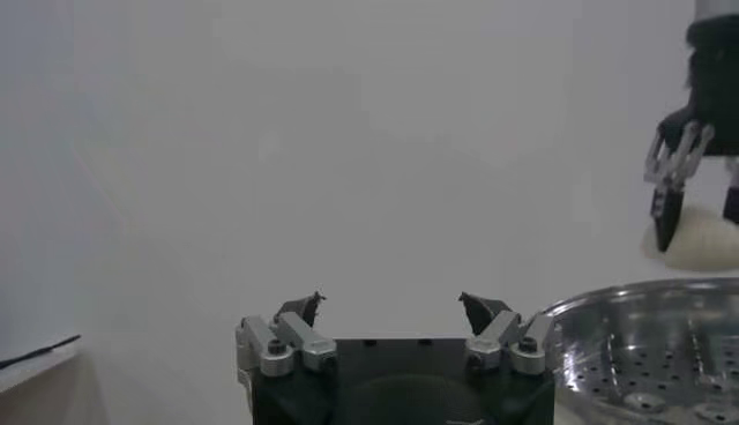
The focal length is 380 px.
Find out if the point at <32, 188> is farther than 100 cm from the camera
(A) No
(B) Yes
(A)
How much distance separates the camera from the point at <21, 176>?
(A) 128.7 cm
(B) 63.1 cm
(B)
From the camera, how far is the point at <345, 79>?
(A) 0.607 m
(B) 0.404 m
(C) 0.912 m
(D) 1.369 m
(A)
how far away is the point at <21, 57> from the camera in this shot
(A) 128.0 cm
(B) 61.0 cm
(B)
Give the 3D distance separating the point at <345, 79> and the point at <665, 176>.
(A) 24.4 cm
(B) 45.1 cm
(B)
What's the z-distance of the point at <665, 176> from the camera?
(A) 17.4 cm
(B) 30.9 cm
(B)
